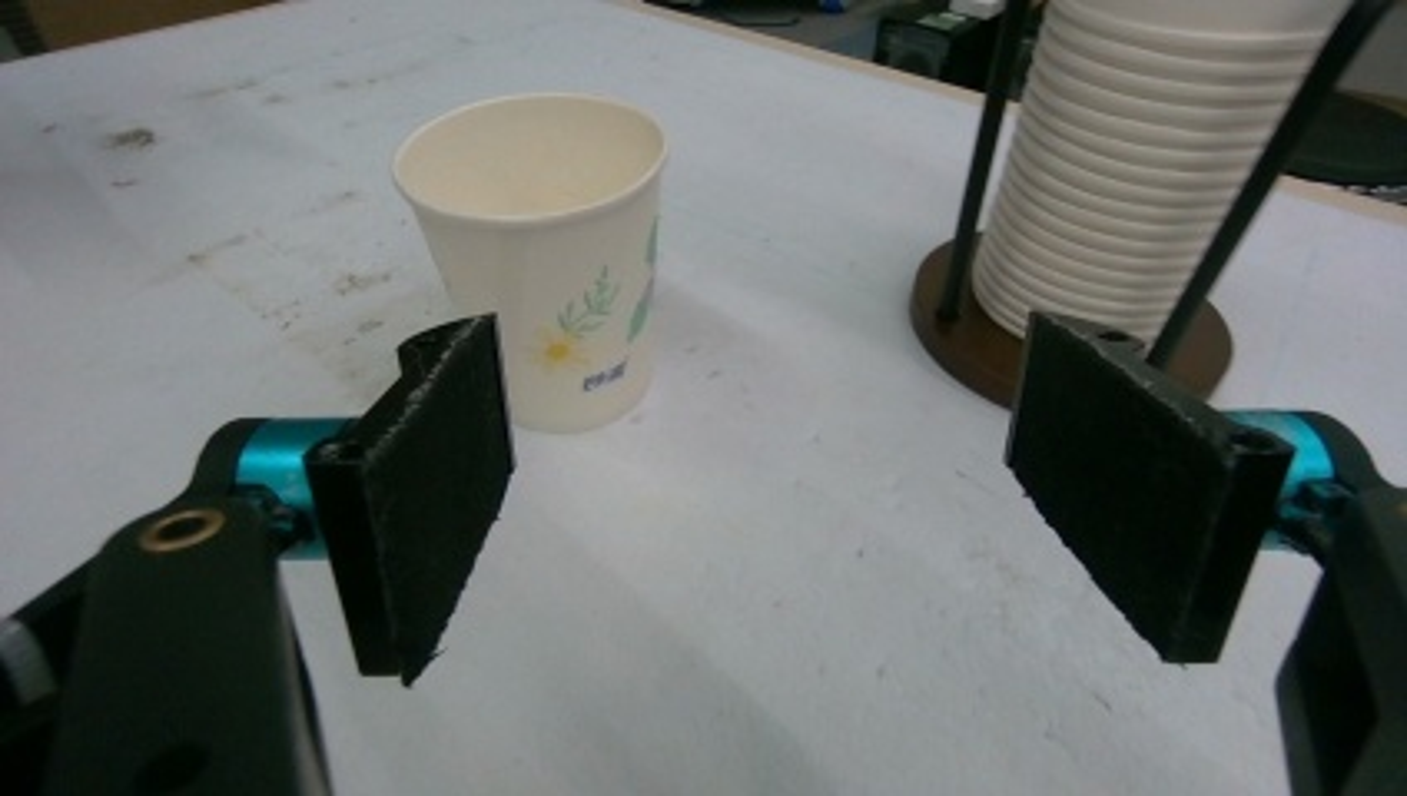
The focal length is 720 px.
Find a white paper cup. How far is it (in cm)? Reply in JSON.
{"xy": [529, 170], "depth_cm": 21.9}
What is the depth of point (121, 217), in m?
0.318
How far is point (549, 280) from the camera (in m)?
0.179
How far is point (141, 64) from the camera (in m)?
0.457
